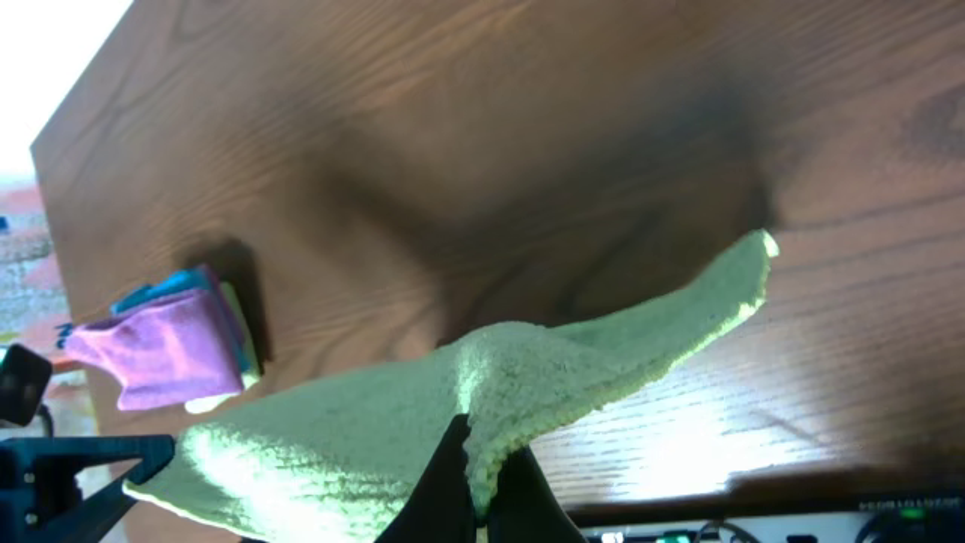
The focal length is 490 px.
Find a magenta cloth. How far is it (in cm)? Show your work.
Pixel: (159, 346)
Edge pixels: (98, 367), (231, 337)
Size in the image = sqrt((231 - 98)^2 + (367 - 337)^2) = 136 px
Physical size: about 15.5 cm
Distance = focal length * physical size / size in the image = 490 * 15.5 / 136 = 55.8 cm
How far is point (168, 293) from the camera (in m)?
0.524
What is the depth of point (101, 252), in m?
0.773
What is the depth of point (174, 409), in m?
0.697
